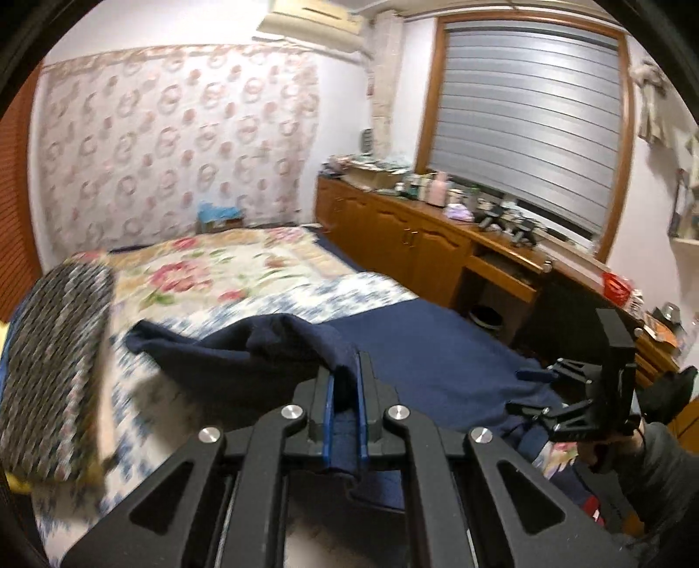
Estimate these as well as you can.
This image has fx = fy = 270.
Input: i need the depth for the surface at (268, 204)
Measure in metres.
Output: 2.04
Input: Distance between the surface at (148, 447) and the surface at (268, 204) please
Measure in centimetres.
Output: 209
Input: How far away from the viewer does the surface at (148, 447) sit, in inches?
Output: 7
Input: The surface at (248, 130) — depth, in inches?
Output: 65
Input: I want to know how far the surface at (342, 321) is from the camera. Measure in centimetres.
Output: 40
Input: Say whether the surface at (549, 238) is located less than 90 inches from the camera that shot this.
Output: yes
